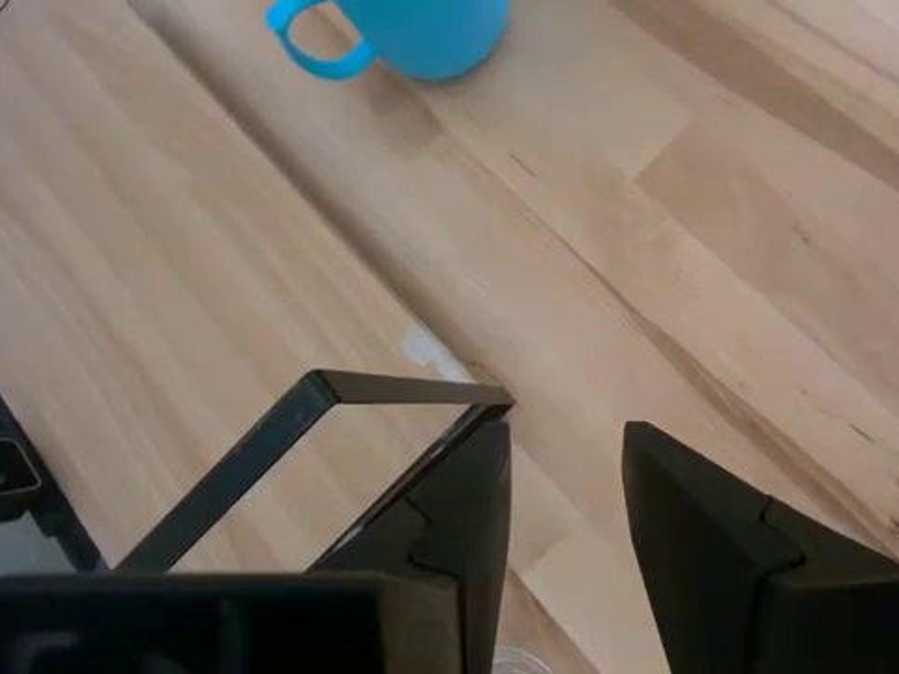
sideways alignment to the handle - left: 11.2 cm
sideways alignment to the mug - left: 5.3 cm
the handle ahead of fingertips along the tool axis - 26.5 cm
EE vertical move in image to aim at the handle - up
